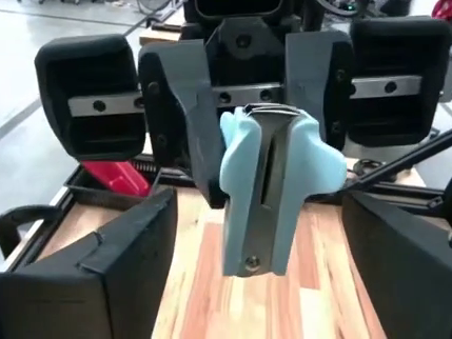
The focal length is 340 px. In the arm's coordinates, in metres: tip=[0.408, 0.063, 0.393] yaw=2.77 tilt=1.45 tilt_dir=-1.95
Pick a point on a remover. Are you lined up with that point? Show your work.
Remover: pixel (266, 171)
Spot straight below the gripper: (262, 211)
Offset right in the picture ≈ -0.002 m
Offset up in the picture ≈ -0.007 m, after correcting for the viewing angle (in raw pixels, the point is above the landing spot)
Picture right, in the arm's axes = (cos(yaw), sin(yaw)) = (cos(2.77), sin(2.77)) = (-0.932, 0.363)
Picture up, in the arm's axes = (-sin(yaw), cos(yaw)) = (-0.363, -0.932)
Move = offset right × picture right + offset up × picture up = -0.002 × (-0.932, 0.363) + (-0.007) × (-0.363, -0.932) = (0.004, 0.006) m
Goal = tip + move = (0.408, 0.063) + (0.004, 0.006) = (0.412, 0.069) m
Length of the move = √(0.004² + 0.006²) = 0.007 m
Lined up (within 0.02 m)? 0.007 < 0.02, so yes
